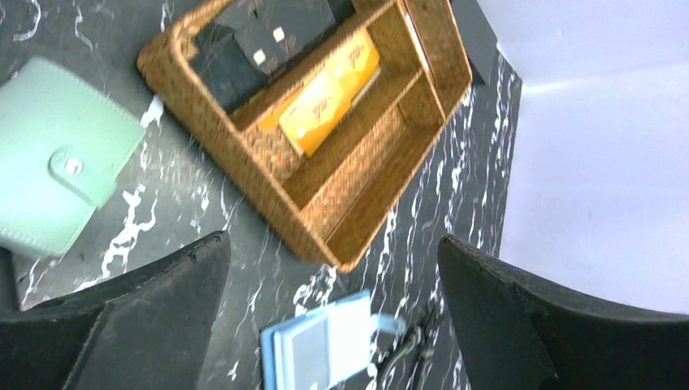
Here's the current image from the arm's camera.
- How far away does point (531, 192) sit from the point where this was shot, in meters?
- 0.768m
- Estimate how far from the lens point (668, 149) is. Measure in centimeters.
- 62.6cm
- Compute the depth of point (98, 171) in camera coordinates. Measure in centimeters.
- 23.1cm
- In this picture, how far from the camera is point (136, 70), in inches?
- 10.4in
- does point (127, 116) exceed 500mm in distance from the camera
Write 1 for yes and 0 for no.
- 0
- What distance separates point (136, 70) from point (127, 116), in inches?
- 1.7in
